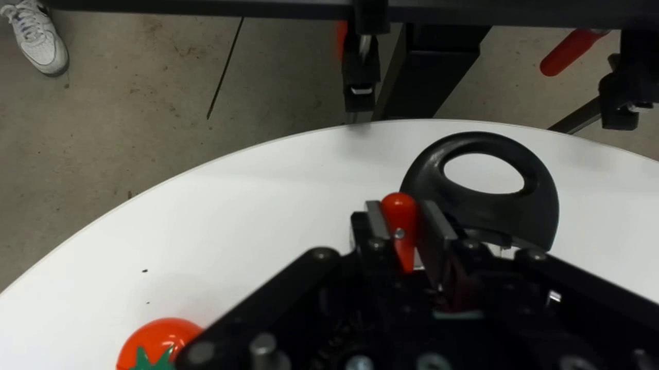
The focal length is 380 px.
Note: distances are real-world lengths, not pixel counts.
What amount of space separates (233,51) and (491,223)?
3.474 feet

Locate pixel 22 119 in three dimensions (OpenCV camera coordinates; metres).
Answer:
(-0.865, -0.184, 1.068)

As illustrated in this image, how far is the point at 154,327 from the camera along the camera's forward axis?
0.24m

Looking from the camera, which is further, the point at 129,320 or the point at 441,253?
the point at 129,320

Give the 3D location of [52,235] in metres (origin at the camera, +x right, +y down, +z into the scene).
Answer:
(-0.744, 0.136, 1.019)

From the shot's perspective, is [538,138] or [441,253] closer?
[441,253]

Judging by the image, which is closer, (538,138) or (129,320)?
(129,320)

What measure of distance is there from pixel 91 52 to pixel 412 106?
102.7cm

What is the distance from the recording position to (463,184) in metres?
0.29

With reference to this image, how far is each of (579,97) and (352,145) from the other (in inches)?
43.63

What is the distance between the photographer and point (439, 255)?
13.5cm

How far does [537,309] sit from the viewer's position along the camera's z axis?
92mm

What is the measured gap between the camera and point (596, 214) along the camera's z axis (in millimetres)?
292

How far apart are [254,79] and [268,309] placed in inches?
41.83

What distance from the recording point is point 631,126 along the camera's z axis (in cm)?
27.8

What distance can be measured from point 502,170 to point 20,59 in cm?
135.2

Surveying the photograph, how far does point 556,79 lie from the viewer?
1.11 meters

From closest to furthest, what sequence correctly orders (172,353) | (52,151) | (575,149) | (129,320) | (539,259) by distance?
(539,259) < (172,353) < (129,320) < (575,149) < (52,151)

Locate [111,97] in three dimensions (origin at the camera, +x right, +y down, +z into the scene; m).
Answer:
(-0.615, -0.249, 1.073)

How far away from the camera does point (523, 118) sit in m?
1.09

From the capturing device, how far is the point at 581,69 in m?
1.12

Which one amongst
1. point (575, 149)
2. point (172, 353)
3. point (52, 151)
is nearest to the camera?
point (172, 353)

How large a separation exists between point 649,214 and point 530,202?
178 millimetres
